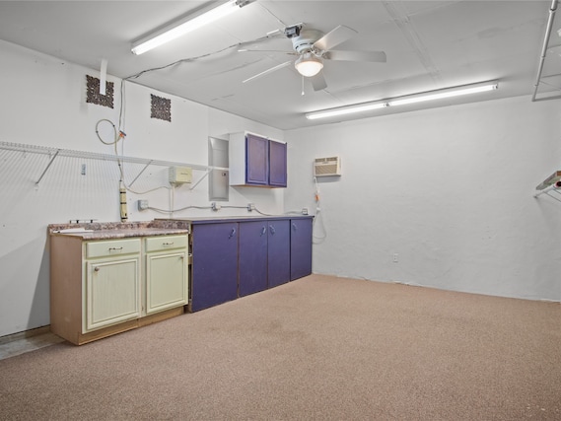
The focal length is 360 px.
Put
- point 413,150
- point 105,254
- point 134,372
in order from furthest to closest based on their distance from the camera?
point 413,150, point 105,254, point 134,372

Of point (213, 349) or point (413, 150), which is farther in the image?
point (413, 150)

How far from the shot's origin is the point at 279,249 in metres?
4.96

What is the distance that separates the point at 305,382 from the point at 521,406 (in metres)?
1.24

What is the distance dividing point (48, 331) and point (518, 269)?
5.04 metres

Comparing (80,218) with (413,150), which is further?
(413,150)

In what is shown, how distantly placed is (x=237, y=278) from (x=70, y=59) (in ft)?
9.06

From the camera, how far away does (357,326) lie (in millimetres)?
3238

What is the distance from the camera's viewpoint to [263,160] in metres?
5.14

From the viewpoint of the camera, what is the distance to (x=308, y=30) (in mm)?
2735

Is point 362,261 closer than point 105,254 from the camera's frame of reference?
No

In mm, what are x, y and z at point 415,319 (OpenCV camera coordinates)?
(1320, 1068, 3423)

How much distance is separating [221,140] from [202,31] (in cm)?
226

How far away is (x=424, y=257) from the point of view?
481cm

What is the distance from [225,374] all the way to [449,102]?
13.4ft

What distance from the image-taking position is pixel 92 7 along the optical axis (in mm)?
2507

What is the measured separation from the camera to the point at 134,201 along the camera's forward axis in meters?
3.89

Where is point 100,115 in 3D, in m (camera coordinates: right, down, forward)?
(-1.80, -0.94, 3.61)

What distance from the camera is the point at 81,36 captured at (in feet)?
9.57

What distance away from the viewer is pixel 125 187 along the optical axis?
149 inches

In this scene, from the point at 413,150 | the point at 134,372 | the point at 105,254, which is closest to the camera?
the point at 134,372

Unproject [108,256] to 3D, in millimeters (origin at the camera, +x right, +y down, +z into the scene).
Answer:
(-1422, 385, 2999)

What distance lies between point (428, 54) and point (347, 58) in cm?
89
